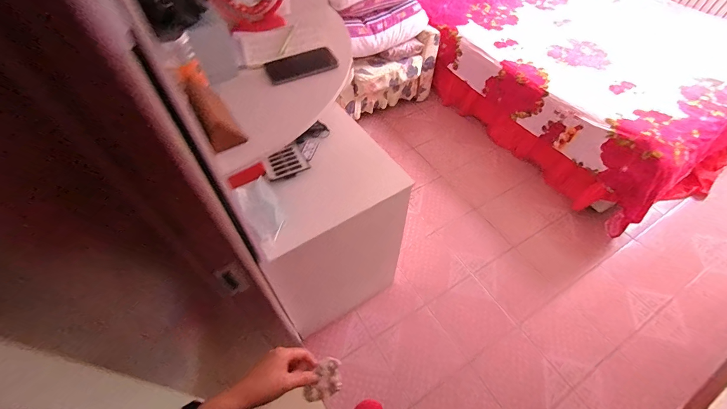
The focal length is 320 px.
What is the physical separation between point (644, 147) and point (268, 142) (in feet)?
6.113

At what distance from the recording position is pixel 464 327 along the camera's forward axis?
1.542 m

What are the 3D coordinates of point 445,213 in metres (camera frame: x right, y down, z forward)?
(0.492, 0.056, 1.940)

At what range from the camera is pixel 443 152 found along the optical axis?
234.5cm

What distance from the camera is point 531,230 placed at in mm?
1850

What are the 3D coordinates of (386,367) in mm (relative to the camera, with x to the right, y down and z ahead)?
(102, 731, 1442)

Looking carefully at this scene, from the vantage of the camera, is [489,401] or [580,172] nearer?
[489,401]

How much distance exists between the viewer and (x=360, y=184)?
101.4 centimetres

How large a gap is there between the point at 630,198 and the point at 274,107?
187.7 centimetres

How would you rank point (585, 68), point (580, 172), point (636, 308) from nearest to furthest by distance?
point (636, 308)
point (580, 172)
point (585, 68)

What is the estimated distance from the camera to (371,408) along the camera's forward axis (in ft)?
4.239

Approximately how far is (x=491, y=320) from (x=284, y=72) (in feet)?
4.754

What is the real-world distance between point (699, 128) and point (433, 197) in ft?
4.759

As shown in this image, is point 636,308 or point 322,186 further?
point 636,308

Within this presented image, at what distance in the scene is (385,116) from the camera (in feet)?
8.230

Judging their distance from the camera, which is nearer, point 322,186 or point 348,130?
point 322,186

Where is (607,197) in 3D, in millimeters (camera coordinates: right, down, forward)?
(1343, -37, 1776)

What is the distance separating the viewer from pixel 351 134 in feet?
3.740

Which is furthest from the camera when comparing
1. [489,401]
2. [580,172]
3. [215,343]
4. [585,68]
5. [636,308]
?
[585,68]

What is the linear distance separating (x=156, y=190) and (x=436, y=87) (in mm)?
2368

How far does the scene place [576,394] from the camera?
1.378 meters

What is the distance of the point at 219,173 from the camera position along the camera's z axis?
56.0 cm

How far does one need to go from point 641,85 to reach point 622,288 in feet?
4.032
